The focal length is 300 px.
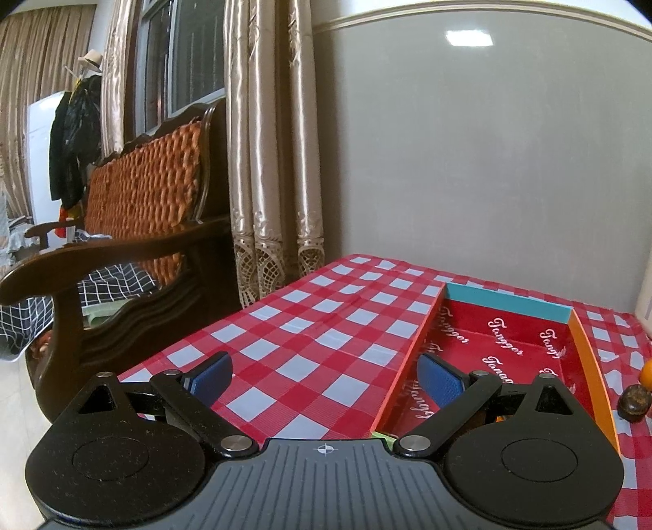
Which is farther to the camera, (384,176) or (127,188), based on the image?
(127,188)

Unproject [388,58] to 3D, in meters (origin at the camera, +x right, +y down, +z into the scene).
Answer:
(0.126, -0.452, 0.484)

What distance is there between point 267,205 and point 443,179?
0.348 metres

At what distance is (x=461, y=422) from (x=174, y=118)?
3.599 feet

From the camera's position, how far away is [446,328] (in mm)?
342

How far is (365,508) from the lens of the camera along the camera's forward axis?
1.67 inches

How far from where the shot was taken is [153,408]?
0.265ft

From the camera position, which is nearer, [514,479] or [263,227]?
[514,479]

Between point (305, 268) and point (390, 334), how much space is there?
1.167 feet

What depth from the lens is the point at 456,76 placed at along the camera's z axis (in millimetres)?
427

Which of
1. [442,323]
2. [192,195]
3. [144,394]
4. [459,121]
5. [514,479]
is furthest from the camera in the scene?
[192,195]

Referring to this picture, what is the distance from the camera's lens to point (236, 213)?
2.047ft

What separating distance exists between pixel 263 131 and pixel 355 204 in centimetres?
25.1

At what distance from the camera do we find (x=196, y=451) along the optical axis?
0.055m

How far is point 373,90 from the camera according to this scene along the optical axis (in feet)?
1.744

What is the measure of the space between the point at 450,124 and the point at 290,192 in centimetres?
35.4

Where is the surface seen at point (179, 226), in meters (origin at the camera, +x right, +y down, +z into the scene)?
(-0.350, -0.134, 0.664)

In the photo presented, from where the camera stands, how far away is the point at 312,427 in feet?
0.720

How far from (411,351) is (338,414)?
0.258ft

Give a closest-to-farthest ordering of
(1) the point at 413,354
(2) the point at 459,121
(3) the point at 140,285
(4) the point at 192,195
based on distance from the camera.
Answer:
(1) the point at 413,354 → (2) the point at 459,121 → (4) the point at 192,195 → (3) the point at 140,285

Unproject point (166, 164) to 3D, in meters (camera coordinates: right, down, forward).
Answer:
(-0.480, -0.354, 0.779)

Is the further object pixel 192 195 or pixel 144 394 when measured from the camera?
pixel 192 195

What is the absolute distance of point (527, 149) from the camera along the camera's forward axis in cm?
40.3
